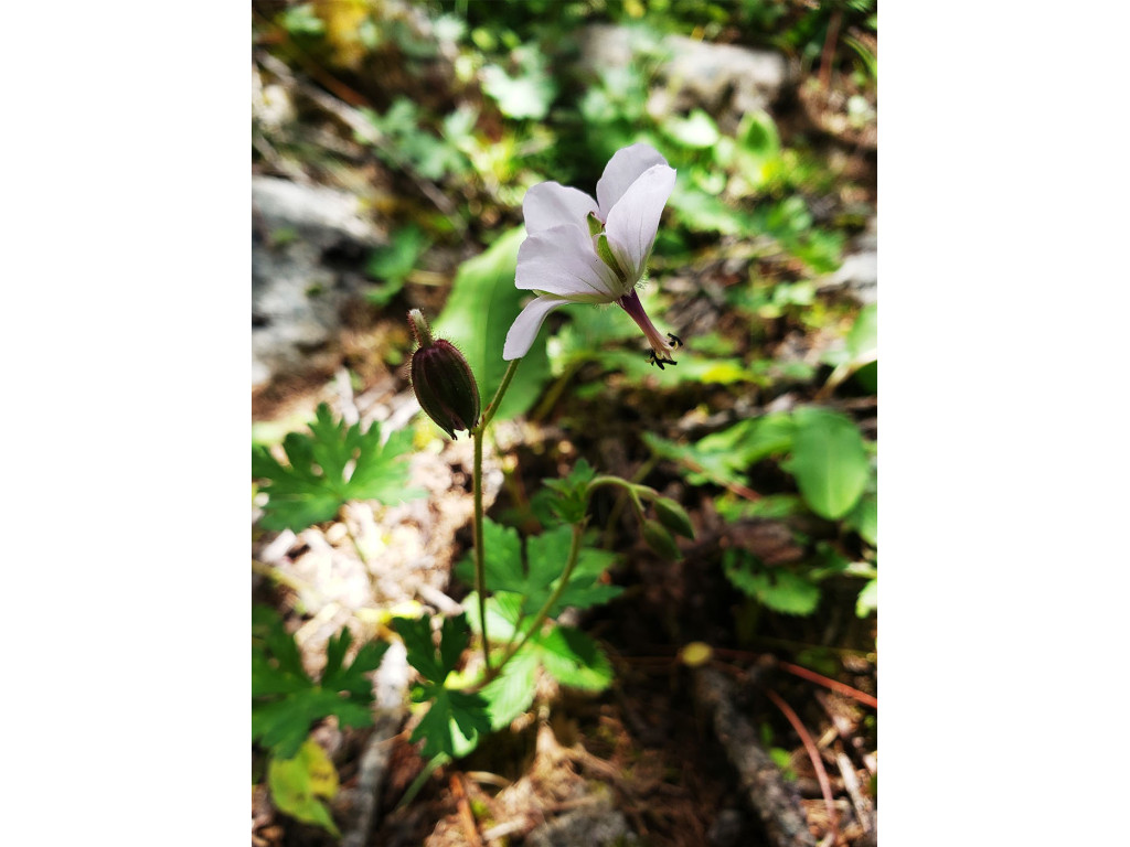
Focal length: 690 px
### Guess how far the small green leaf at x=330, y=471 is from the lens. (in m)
Its depth is about 0.17 m.

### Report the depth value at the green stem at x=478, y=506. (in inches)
5 in or so.

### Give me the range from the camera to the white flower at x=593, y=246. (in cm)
Somewhere near 11 cm.

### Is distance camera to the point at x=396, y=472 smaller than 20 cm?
yes

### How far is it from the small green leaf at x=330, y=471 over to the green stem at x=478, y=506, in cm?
It's about 6 cm.

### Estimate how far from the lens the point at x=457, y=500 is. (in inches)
9 in or so.

